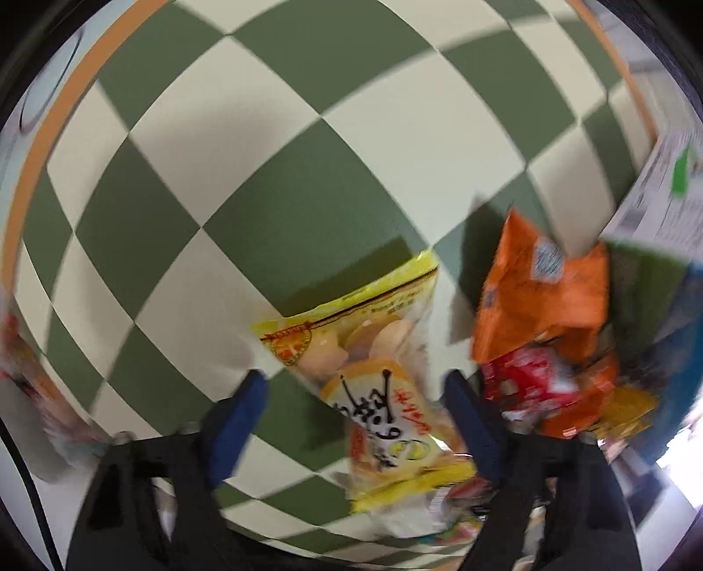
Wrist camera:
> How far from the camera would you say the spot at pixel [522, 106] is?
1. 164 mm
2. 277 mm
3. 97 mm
3.
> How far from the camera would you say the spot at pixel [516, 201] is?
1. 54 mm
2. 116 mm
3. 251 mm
2.
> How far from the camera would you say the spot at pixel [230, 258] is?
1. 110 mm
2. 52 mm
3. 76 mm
1.
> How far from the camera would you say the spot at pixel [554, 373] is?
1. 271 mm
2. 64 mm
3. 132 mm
3.
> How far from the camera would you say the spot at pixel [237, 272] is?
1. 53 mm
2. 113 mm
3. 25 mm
2.
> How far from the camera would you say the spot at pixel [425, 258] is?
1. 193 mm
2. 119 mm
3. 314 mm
2.
